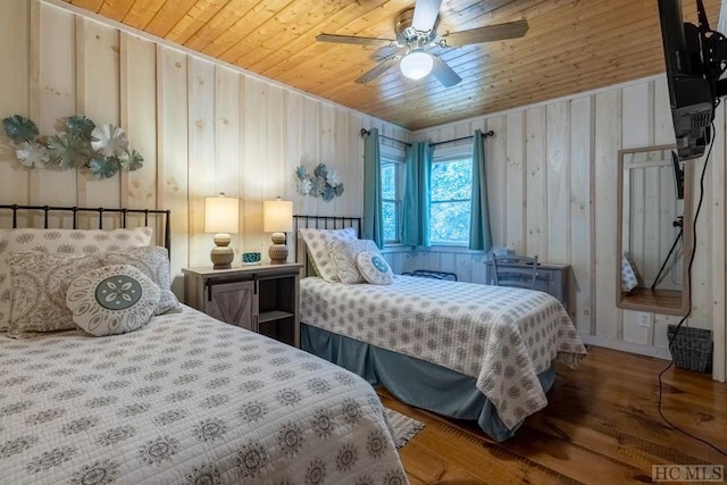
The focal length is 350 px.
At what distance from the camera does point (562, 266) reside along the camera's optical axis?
3512 mm

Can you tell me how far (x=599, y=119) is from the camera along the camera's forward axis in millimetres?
3418

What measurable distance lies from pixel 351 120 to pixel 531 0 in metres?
2.21

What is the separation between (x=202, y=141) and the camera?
2.79 m

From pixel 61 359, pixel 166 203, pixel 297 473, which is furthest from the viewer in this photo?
pixel 166 203

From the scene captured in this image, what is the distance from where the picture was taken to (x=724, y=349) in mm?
2621

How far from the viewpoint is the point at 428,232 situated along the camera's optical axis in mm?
4566

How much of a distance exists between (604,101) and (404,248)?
8.57ft

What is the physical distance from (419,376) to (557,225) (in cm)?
243

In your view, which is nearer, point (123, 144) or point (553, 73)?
point (123, 144)

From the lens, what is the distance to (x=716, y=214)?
106 inches

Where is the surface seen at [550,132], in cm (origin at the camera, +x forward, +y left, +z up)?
(371, -197, 116)

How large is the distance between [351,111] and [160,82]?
1.97 m

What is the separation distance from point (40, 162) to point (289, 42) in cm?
175

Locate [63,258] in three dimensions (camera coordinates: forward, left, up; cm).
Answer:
(170, 145, -8)

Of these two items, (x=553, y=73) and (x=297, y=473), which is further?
(x=553, y=73)

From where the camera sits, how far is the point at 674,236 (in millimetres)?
3092

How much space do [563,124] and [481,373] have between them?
2936mm

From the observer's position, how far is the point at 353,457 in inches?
38.2

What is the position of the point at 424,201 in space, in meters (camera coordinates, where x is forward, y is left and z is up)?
(4.49, -0.77, 0.52)

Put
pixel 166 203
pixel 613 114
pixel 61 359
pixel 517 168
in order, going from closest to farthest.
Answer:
1. pixel 61 359
2. pixel 166 203
3. pixel 613 114
4. pixel 517 168

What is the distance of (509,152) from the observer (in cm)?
400

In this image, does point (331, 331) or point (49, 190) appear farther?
point (331, 331)
